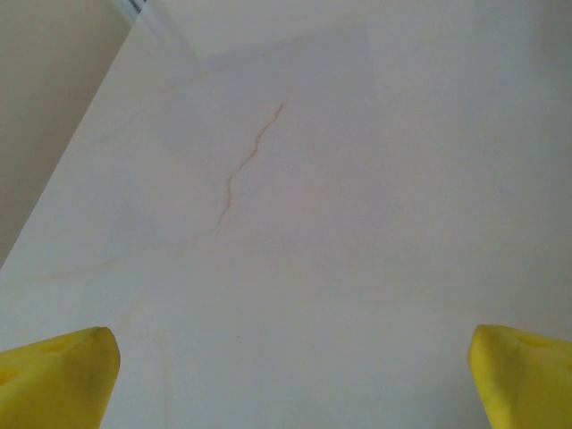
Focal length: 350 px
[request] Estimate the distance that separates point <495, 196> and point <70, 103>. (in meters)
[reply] ~0.391 meters
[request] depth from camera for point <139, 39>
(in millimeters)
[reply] Its depth is about 369 millimeters.
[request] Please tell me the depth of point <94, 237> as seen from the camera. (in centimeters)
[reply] Point <94, 237> sits about 24.4 centimeters away.
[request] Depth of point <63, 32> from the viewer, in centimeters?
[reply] I'd say 35.8 centimeters.
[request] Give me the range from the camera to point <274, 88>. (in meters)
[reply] Point <274, 88> sits about 0.252 meters away.
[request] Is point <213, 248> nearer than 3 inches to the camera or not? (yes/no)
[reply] No.
